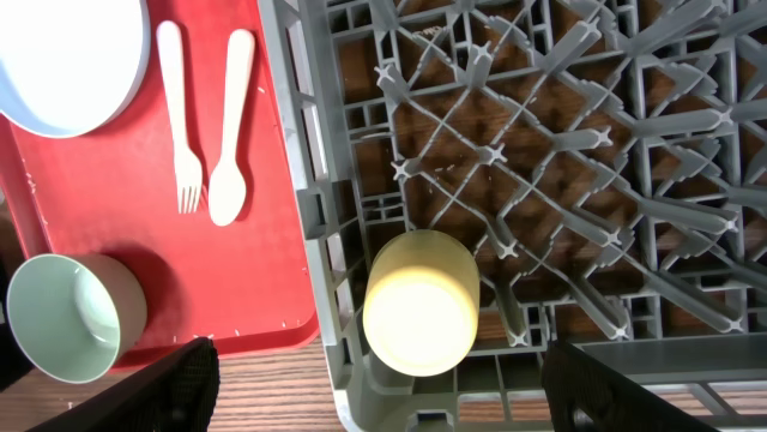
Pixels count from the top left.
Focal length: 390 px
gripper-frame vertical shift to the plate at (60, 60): Up 5 cm.
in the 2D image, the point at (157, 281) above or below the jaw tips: Above.
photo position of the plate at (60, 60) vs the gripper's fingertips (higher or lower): Higher.
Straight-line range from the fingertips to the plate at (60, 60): 42 cm.
